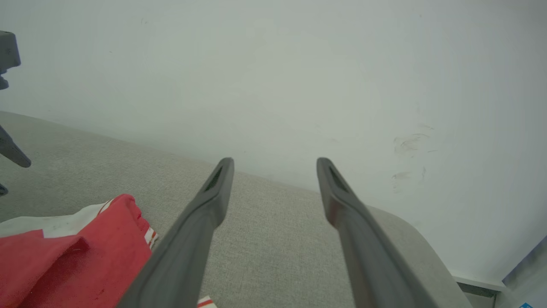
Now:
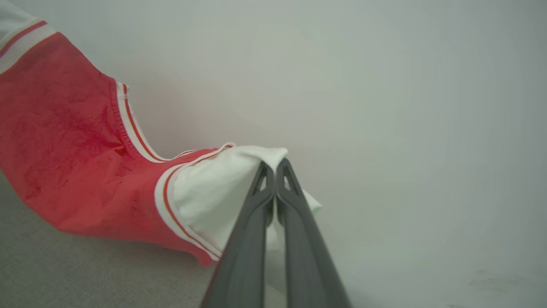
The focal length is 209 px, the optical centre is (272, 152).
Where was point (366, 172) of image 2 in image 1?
[326, 97]
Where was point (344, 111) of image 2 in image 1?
[304, 64]
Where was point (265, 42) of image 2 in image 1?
[255, 38]
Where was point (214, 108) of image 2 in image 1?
[231, 84]
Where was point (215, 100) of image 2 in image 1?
[231, 78]
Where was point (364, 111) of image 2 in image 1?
[314, 61]
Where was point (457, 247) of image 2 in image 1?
[395, 133]
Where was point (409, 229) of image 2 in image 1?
[363, 129]
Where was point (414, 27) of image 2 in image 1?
[323, 14]
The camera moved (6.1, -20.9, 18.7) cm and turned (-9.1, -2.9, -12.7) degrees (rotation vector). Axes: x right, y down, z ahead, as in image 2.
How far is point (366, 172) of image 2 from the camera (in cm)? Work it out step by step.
Match in image 1: (326, 97)
Lens distortion: small
Without the rotation = (326, 97) rotated by (9.1, 2.9, 12.7) degrees = (356, 74)
Parallax in y = 74 − 172 = -98 px
Pixels from centre = 74 − 152 = -78 px
Depth = (focal length × move down − pixels from centre × move ahead) ÷ parallax = (209 × (-20.9) − (-78) × 18.7) ÷ (-98) = (-4368.1 − (-1458.6)) ÷ (-98) = -2909.5 ÷ (-98) = 29.7 cm
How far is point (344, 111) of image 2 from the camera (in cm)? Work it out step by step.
Match in image 1: (304, 64)
Lens distortion: small
Without the rotation = (304, 64) rotated by (9.1, 2.9, 12.7) degrees = (342, 32)
Parallax in y = 32 − 111 = -79 px
Pixels from centre = 32 − 152 = -120 px
Depth = (focal length × move down − pixels from centre × move ahead) ÷ parallax = (209 × (-20.9) − (-120) × 18.7) ÷ (-79) = (-4368.1 − (-2244)) ÷ (-79) = -2124.1 ÷ (-79) = 26.9 cm
